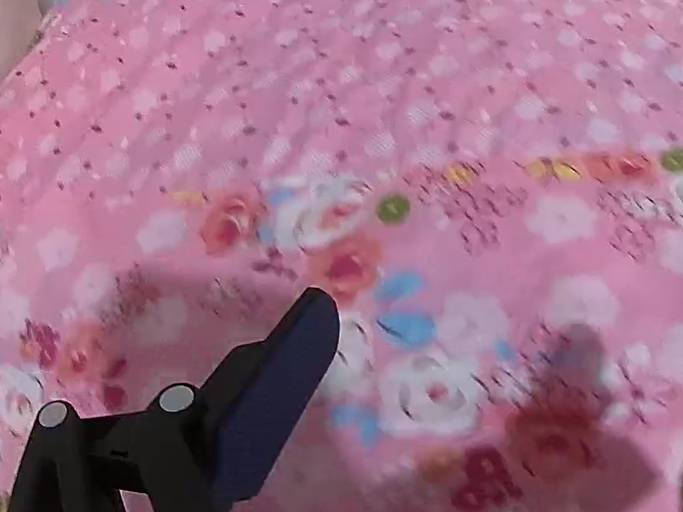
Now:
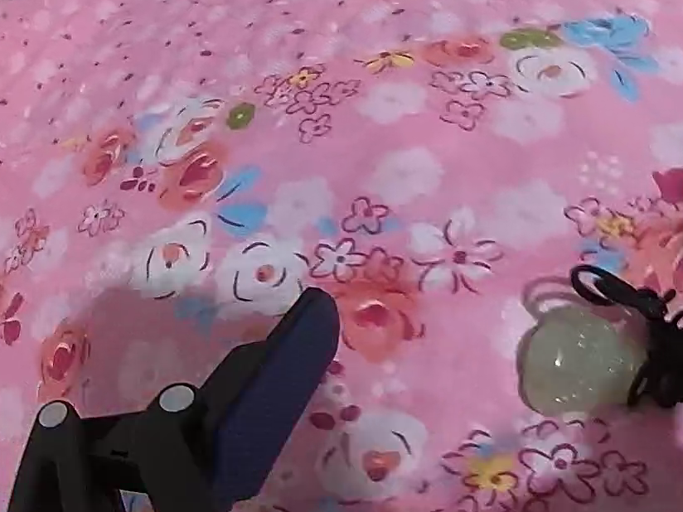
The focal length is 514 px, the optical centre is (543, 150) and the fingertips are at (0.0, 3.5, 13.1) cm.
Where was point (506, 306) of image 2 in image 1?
[674, 438]
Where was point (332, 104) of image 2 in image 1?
[497, 213]
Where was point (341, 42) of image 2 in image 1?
[496, 137]
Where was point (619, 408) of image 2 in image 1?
out of view
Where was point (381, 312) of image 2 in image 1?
[562, 442]
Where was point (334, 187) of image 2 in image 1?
[507, 309]
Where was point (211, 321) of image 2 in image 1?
[376, 435]
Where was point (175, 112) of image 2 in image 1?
[312, 188]
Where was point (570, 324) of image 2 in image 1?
out of view
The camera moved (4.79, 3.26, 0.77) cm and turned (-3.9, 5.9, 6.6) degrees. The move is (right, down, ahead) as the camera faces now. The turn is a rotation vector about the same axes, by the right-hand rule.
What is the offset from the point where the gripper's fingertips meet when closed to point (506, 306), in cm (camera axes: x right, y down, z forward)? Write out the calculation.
Same point in image 1: (674, 438)
Lens distortion: too large to triangulate
Depth ≈ 14.2 cm
Right of the camera ≈ -1.1 cm
Down from the camera ≈ 4.5 cm
From the fingertips = (right, down, depth) − fingertips = (-1.1, 4.5, 14.2) − (0.0, 3.5, 13.1) = (-1.1, 1.0, 1.1) cm
Between the fingers? maybe
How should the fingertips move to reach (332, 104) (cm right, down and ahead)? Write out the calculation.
Same point in image 1: (497, 213)
Lens distortion: too large to triangulate
Depth ≈ 19.3 cm
Right of the camera ≈ -8.4 cm
Down from the camera ≈ -1.8 cm
From the fingertips = (right, down, depth) − fingertips = (-8.4, -1.8, 19.3) − (0.0, 3.5, 13.1) = (-8.4, -5.3, 6.2) cm
Between the fingers? no
